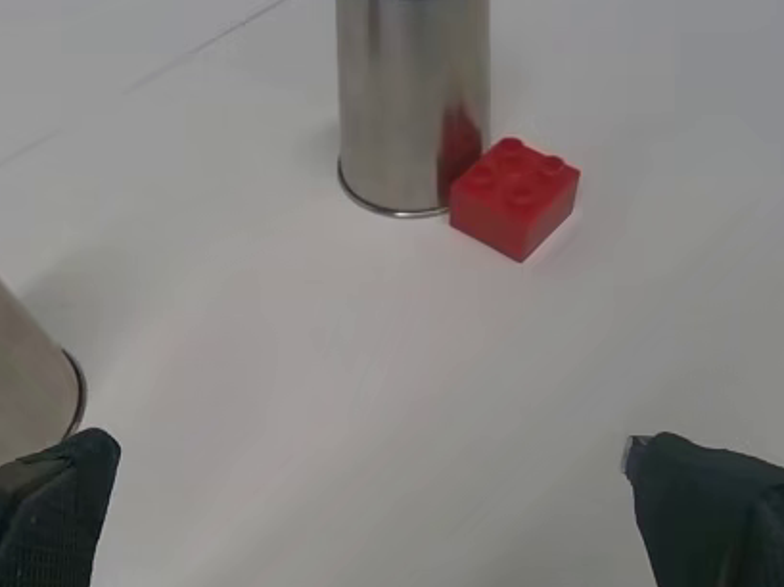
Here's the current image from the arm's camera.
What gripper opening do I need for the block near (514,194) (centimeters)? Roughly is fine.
Roughly 4cm.
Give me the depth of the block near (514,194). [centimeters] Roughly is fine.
Roughly 25cm.
